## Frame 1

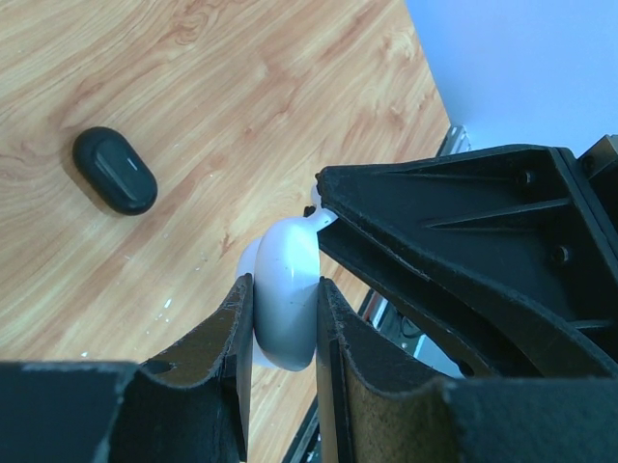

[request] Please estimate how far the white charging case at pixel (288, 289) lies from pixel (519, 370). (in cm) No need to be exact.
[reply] 8cm.
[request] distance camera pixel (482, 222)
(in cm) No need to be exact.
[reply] 14cm.
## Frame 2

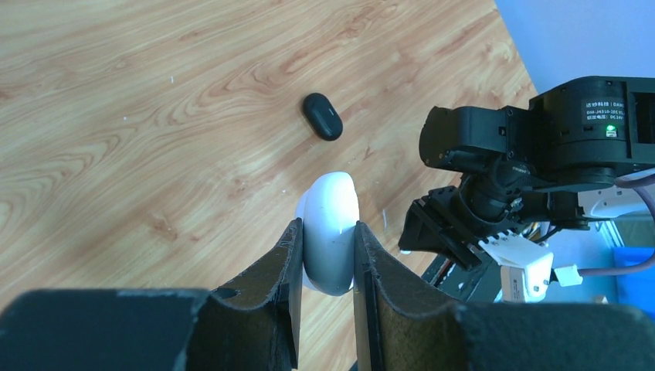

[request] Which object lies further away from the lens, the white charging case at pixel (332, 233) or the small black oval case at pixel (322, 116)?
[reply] The small black oval case.
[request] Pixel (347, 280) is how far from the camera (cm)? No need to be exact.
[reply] 13cm.
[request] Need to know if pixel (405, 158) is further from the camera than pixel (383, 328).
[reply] Yes.
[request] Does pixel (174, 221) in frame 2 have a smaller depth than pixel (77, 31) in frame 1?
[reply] No.
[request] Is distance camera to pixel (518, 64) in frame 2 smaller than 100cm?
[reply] Yes.
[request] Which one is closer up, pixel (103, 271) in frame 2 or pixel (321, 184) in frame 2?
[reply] Pixel (321, 184) in frame 2.
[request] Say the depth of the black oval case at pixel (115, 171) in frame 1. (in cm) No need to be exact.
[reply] 28cm.
